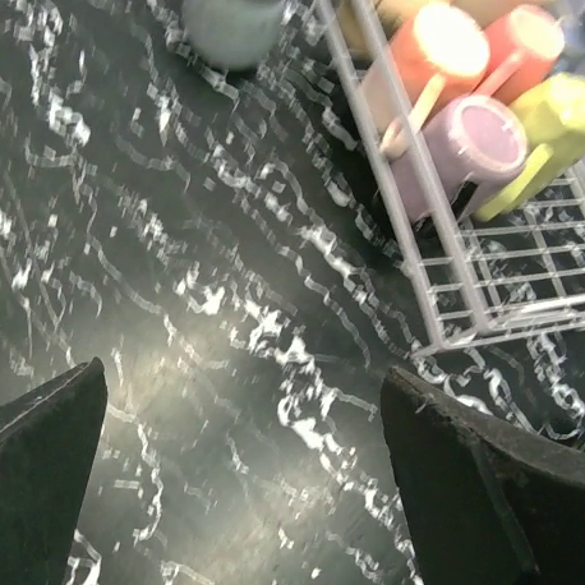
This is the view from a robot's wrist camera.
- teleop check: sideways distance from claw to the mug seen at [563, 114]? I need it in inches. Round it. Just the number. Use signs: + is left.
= -10
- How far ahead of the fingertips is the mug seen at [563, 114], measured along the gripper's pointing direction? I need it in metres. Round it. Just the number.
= 0.30
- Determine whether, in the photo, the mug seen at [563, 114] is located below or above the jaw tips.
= above
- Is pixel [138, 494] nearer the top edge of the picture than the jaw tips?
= no
